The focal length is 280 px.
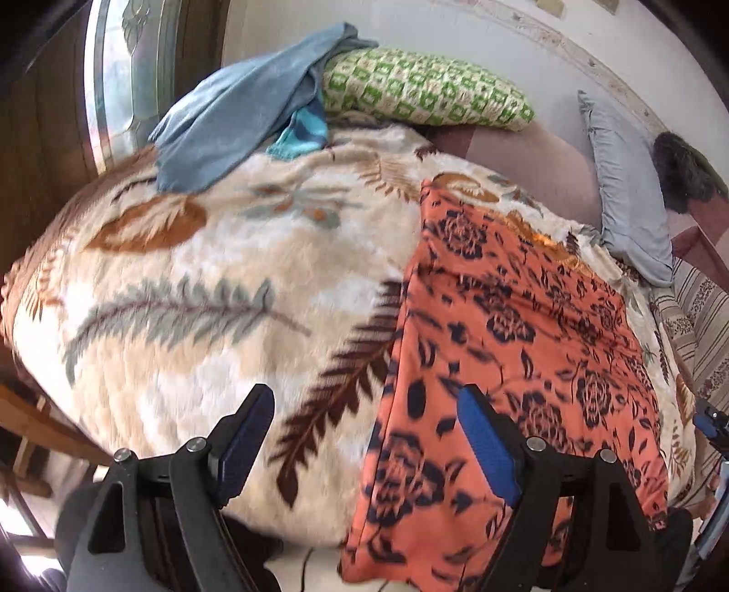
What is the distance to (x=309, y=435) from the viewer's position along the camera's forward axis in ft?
0.554

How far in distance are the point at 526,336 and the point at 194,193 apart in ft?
1.366

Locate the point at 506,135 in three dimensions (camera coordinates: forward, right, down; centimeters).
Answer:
(52.4, 35.6, -44.3)

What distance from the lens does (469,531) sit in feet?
0.477

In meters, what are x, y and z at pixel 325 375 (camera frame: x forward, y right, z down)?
(0.195, -0.027, 0.044)

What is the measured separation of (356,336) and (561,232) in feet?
1.824

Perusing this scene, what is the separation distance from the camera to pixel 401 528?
140 millimetres

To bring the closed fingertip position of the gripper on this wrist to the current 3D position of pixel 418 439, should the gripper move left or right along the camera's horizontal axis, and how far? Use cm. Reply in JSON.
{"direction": "right", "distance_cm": 3.8}

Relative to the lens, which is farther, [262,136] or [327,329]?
[262,136]

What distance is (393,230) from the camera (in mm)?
329

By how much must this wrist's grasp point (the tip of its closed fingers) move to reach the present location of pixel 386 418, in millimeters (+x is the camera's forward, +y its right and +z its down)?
(48, 16, 36)

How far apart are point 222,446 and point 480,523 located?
19.2 cm

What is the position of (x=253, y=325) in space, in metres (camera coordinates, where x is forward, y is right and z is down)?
(0.197, -0.082, 0.009)

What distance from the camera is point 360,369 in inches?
8.06

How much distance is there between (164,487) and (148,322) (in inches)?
6.82

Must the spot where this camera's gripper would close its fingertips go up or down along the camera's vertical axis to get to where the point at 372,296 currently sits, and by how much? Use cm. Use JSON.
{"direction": "up", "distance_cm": 5.0}

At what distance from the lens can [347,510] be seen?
0.502ft

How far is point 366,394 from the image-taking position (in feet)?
0.638

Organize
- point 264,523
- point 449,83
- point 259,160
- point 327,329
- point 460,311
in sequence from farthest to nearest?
1. point 449,83
2. point 259,160
3. point 460,311
4. point 327,329
5. point 264,523

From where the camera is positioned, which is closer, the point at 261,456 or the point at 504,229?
the point at 261,456

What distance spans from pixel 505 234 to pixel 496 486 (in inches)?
15.30

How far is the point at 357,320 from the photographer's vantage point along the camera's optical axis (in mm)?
229

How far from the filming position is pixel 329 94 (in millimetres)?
440

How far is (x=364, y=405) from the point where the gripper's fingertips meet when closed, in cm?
6.6

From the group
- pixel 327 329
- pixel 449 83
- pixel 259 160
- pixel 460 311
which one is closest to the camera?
pixel 327 329

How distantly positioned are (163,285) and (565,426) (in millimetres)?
398
